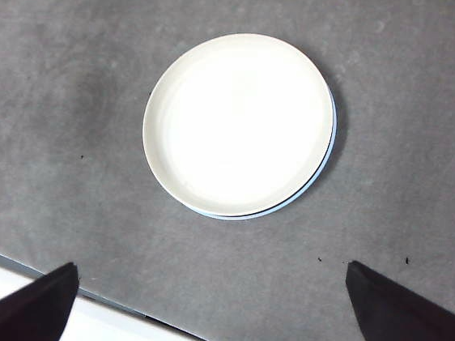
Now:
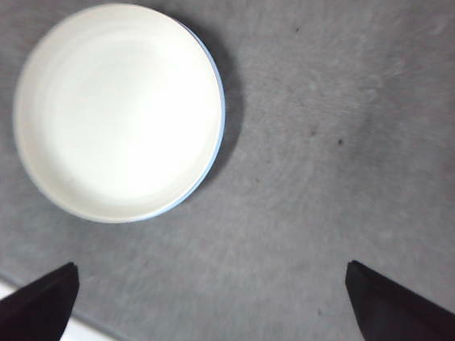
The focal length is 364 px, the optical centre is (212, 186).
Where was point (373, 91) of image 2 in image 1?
[339, 74]
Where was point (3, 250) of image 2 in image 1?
[38, 247]
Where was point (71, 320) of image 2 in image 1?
[96, 302]
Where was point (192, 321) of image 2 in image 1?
[206, 285]
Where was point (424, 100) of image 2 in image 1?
[380, 74]
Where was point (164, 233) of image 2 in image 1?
[179, 210]
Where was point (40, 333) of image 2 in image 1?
on the gripper
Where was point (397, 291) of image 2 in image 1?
on the gripper
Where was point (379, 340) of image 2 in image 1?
on the gripper
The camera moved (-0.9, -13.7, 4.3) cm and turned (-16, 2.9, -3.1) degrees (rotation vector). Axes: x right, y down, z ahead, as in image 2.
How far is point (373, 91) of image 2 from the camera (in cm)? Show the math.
In image 1: (339, 74)
Lens distortion: small
With the camera's turn undone = (339, 74) rotated by (16, -2.9, 3.1) degrees = (344, -40)
Parallax in y = -40 - 91 = -131 px
Pixels from centre = -40 - 186 = -226 px
Depth = (focal length · move down - pixels from centre · move ahead) / parallax = (364 · (-13.7) - (-226) · 4.3) / (-131) = (-4986.8 - (-971.8)) / (-131) = -4015 / (-131) = 30.6 cm
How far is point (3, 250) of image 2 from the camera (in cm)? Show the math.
In image 1: (38, 247)
Lens distortion: small
With the camera's turn undone = (38, 247) rotated by (16, -2.9, 3.1) degrees = (15, 135)
Parallax in y = 135 - 250 = -115 px
Pixels from centre = 135 - 186 = -51 px
Depth = (focal length · move down - pixels from centre · move ahead) / parallax = (364 · (-13.7) - (-51) · 4.3) / (-115) = (-4986.8 - (-219.3)) / (-115) = -4767.5 / (-115) = 41.5 cm
